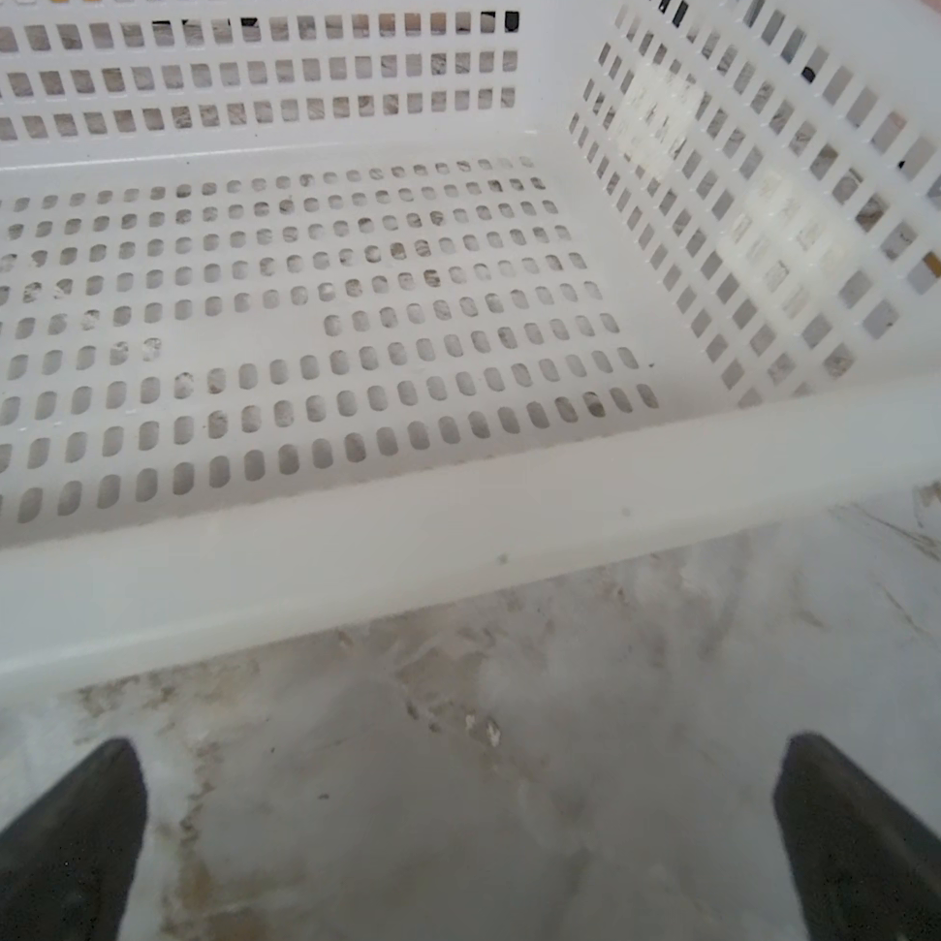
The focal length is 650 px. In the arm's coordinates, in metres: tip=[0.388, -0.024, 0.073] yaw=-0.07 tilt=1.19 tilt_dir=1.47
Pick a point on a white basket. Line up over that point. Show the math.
White basket: pixel (223, 265)
Going straight down, the gripper lands at: (447, 847)
Error right in the picture ≈ -0.084 m
Error up in the picture ≈ 0.158 m
Picture right, in the arm's axes = (cos(yaw), sin(yaw)) = (cos(-0.07), sin(-0.07)) = (0.998, -0.070)
Picture up, in the arm's axes = (-sin(yaw), cos(yaw)) = (0.070, 0.998)
Move = error right × picture right + error up × picture up = -0.084 × (0.998, -0.070) + 0.158 × (0.070, 0.998) = (-0.073, 0.164) m
Target = tip + move = (0.388, -0.024) + (-0.073, 0.164) = (0.315, 0.140) m
Distance to move = √((-0.073)² + 0.164²) = 0.180 m
Already lined up (within 0.02 m)? 0.180 ≥ 0.02, so no
